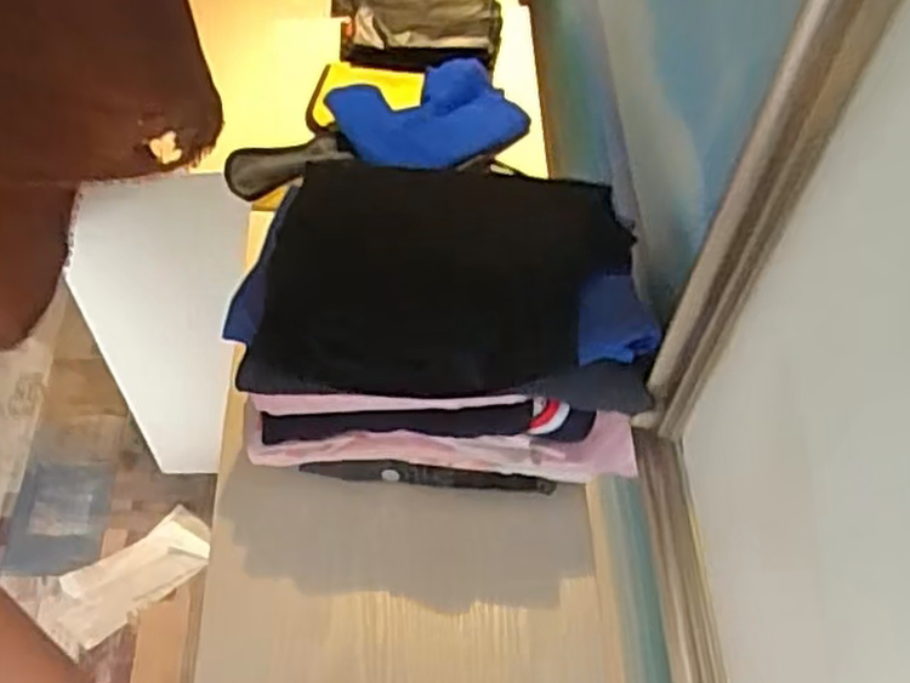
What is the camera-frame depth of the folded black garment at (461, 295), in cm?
63.1
